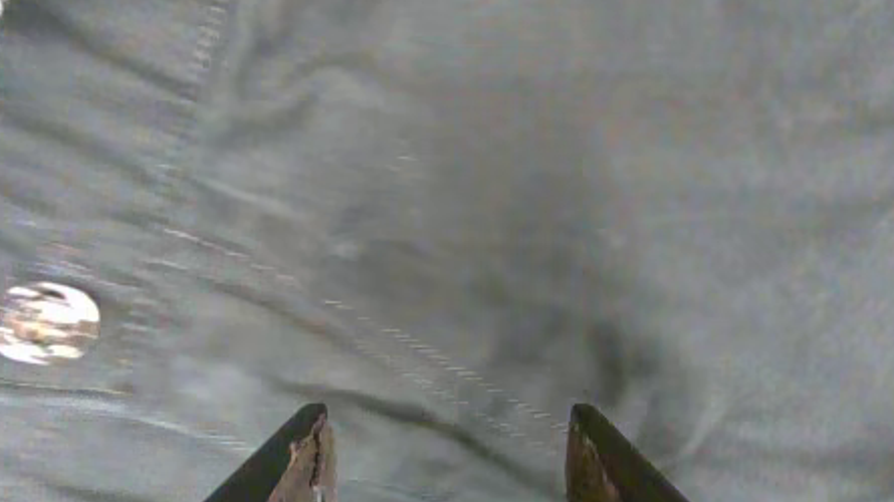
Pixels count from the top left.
Current distance from fingertips to the black cloth at (487,133)? Use meters. Format: JSON
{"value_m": 0.092}
so is the button at (45,318) left of the tool tip or what
Format: JSON
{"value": true}
How far past the fingertips, in the pointing direction, is the button at (45,318)? Use meters. Format: JSON
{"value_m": 0.039}
